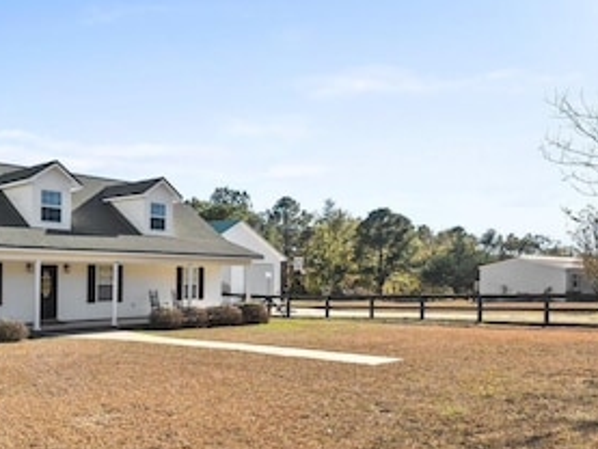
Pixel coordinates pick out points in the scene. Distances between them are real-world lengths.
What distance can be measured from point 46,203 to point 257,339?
8.31 meters

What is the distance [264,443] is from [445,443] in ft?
5.60

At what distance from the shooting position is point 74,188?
805 inches

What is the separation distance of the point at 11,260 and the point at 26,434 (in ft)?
40.1

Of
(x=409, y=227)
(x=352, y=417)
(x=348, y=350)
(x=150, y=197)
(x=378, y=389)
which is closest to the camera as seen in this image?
(x=352, y=417)

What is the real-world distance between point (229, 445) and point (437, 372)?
563cm

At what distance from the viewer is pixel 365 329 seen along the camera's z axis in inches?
788

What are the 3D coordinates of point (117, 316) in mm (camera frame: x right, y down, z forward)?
(-6005, 3043, 20830)

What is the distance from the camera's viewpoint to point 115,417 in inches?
276

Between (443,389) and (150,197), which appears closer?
(443,389)

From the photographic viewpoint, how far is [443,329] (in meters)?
20.3

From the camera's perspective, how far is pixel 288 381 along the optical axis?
981 cm

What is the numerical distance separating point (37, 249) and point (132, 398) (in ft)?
34.0

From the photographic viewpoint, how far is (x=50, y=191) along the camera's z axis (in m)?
19.6

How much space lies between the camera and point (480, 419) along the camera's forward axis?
7331 mm

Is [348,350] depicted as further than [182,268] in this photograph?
No

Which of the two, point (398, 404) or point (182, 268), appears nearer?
point (398, 404)

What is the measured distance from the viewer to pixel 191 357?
489 inches

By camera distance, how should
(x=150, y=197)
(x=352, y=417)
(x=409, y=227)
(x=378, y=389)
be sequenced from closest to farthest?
1. (x=352, y=417)
2. (x=378, y=389)
3. (x=150, y=197)
4. (x=409, y=227)

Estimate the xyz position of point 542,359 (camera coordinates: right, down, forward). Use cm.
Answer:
(443, 254, 1269)

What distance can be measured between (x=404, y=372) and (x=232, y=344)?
211 inches

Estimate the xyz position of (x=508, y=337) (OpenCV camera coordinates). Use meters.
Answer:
(5.18, 2.92, 17.24)

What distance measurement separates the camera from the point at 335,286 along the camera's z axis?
1913 inches
